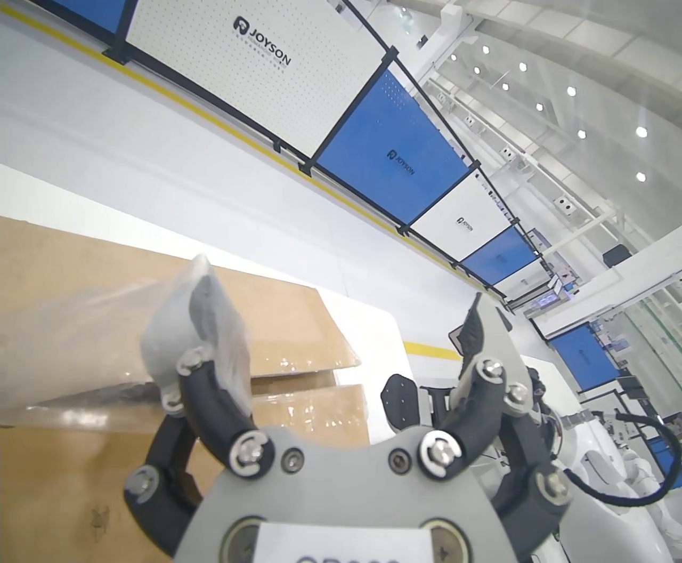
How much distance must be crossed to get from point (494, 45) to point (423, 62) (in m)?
1.388

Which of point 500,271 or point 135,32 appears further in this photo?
point 500,271

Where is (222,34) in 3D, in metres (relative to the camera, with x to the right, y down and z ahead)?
(-0.785, -1.562, 1.500)

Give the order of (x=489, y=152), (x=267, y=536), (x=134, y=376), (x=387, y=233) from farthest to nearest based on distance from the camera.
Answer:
(x=489, y=152) > (x=387, y=233) > (x=134, y=376) > (x=267, y=536)

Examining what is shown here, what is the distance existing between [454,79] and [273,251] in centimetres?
604.8

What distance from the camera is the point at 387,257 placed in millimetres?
2493

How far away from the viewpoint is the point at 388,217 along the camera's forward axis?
298.1cm

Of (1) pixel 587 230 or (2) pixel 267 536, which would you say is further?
(1) pixel 587 230

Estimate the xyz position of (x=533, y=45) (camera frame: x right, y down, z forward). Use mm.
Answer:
(3140, -3980, 3840)

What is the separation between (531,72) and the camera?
4.162 m

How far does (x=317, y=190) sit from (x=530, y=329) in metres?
4.668

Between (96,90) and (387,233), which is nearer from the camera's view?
(96,90)

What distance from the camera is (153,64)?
153.7cm

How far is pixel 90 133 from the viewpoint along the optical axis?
1086mm

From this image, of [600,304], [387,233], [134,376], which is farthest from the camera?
[600,304]

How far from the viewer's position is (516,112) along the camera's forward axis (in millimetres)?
4954

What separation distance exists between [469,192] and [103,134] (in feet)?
10.098

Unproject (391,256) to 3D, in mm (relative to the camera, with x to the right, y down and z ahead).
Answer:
(454, -255, 2557)

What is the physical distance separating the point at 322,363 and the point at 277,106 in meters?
2.208

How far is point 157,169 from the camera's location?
124.0 centimetres

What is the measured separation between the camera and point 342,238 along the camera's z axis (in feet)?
6.977

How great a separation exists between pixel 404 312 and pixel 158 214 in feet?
5.733

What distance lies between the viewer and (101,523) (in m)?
0.103
